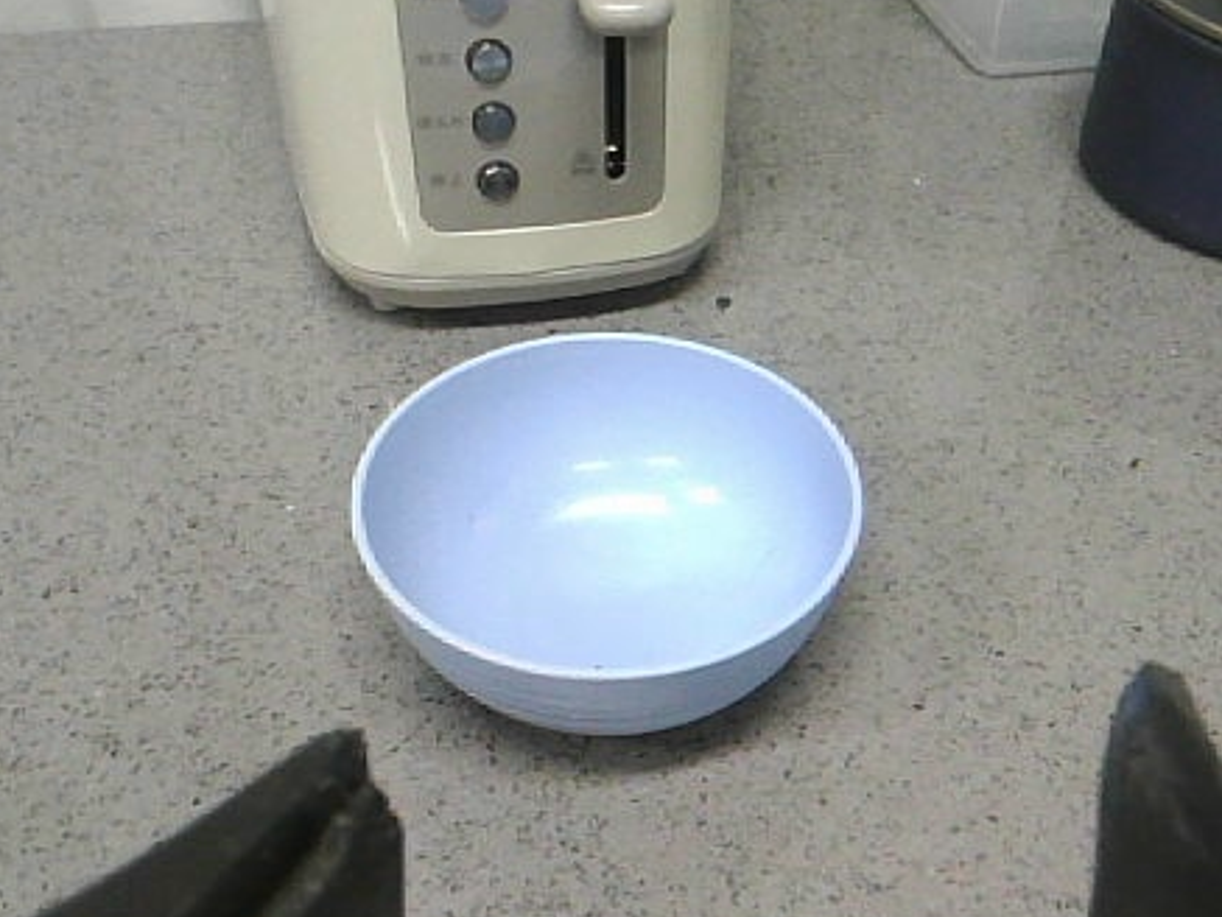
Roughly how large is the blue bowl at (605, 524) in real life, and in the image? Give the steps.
Physical size ≈ 12.6 cm
Opposite edges: (356, 535), (857, 535)
Size in pixels = 857 - 356 = 501 px
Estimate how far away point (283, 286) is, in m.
0.498
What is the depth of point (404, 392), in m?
0.461
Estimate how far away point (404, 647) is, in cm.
38.5
